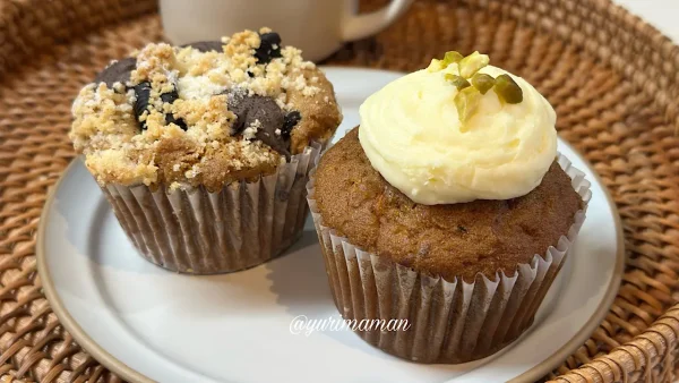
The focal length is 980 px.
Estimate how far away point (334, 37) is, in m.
0.39
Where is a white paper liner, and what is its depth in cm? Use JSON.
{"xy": [438, 298], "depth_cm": 26.2}
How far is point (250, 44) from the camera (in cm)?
31.5
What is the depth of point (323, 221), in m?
0.27
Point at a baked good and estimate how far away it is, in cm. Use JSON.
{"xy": [448, 211], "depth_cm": 25.6}
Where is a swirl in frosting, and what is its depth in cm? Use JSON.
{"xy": [454, 145], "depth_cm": 25.0}
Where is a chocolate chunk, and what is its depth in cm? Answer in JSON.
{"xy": [261, 115], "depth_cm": 29.0}
